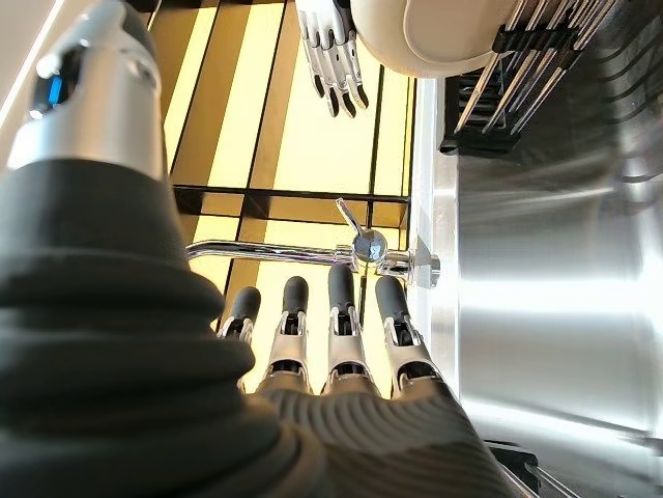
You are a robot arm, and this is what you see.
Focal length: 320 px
Of the point at x=204, y=133 and the tap @ x=363, y=247, the camera is closer to the tap @ x=363, y=247.
Between the point at x=477, y=72 and the point at x=602, y=389, the one closer to the camera is the point at x=602, y=389.
Between the point at x=505, y=60 and the point at x=462, y=131, the more distant from the lens is the point at x=462, y=131.
The nearer to the camera, of the point at x=205, y=225 and the point at x=459, y=80, is the point at x=459, y=80.
